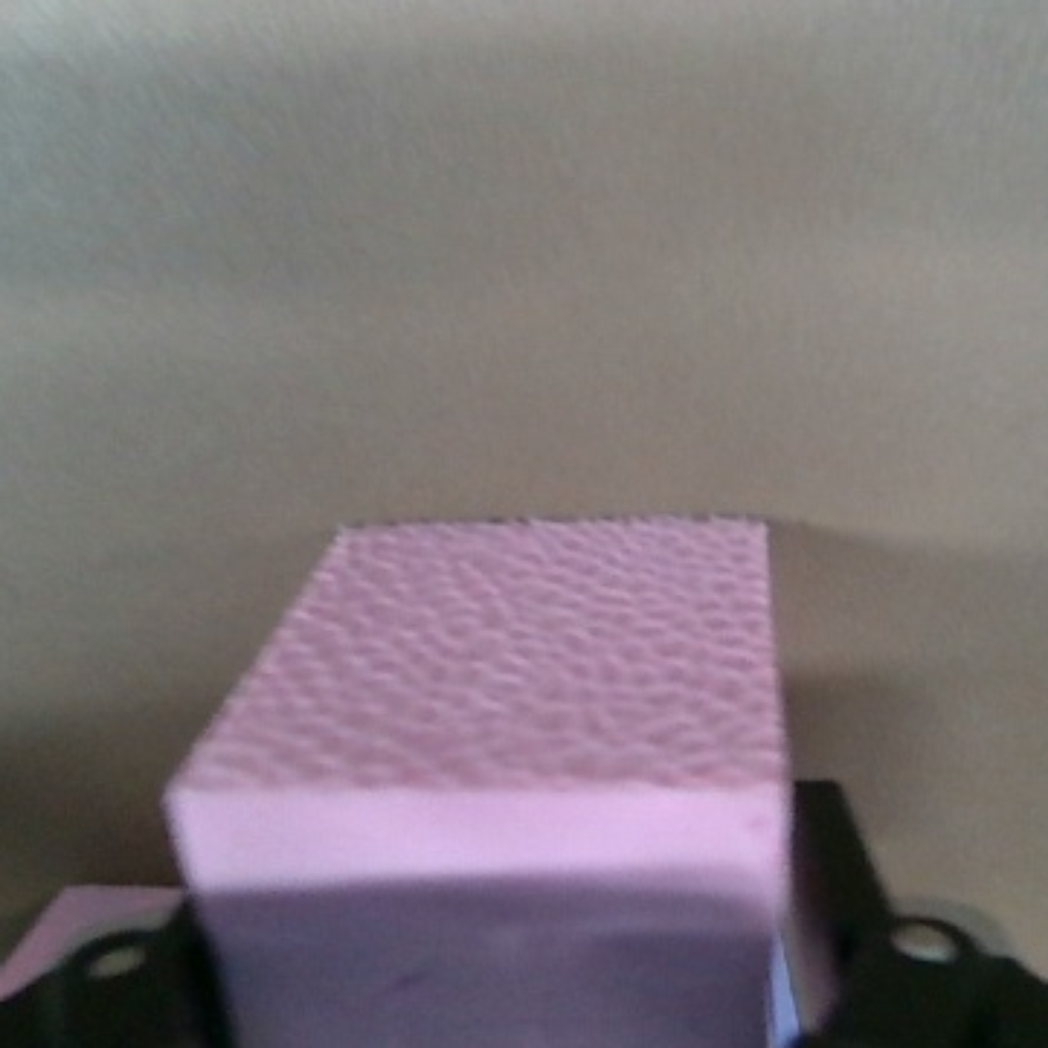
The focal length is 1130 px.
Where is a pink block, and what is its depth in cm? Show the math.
Position in the image: (483, 808)
Edge pixels: (169, 812), (785, 812)
Size in pixels = 785 - 169 = 616 px
Real size ≈ 6.0 cm
Depth = focal length * real size / size in pixels = 1130 * 6.0 / 616 = 11.0 cm
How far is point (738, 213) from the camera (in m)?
0.144
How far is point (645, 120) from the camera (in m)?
0.141
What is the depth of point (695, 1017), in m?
0.118
